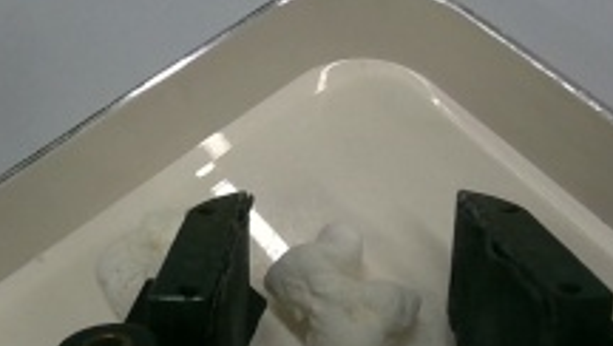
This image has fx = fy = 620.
(1) Which object, pixel <63, 106> or pixel <205, 338>, has more distance to the camera?
Solution: Pixel <63, 106> is farther.
(2) What depth does the camera see pixel <191, 77> at?
Solution: Roughly 13.0 centimetres.
(3) Depth order question: does pixel <265, 293> come after pixel <75, 95> going away from the camera? Write 1 for yes and 0 for no.
Solution: 0
(4) What's the distance to pixel <586, 194> from the camera position?
Solution: Around 11.8 centimetres.
